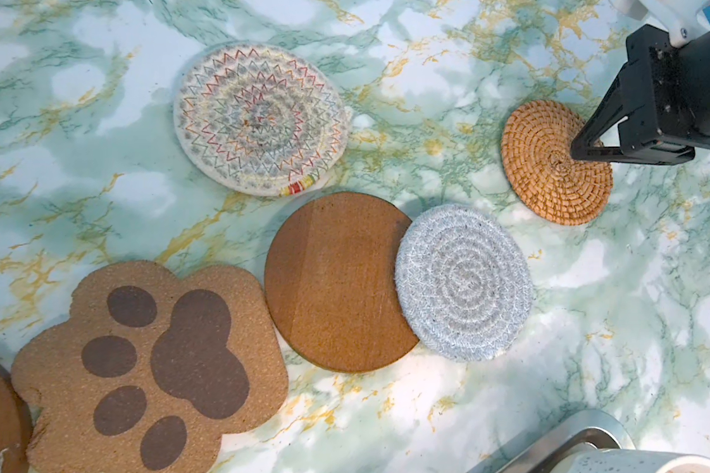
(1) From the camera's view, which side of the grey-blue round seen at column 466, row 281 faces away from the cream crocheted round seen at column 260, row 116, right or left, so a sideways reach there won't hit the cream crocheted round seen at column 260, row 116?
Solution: Right.
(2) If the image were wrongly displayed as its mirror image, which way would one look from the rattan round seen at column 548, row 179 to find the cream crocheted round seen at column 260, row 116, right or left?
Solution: Right.
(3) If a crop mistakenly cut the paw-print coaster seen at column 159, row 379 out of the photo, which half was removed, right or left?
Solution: Left.
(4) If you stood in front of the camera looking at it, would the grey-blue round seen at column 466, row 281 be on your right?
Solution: No.
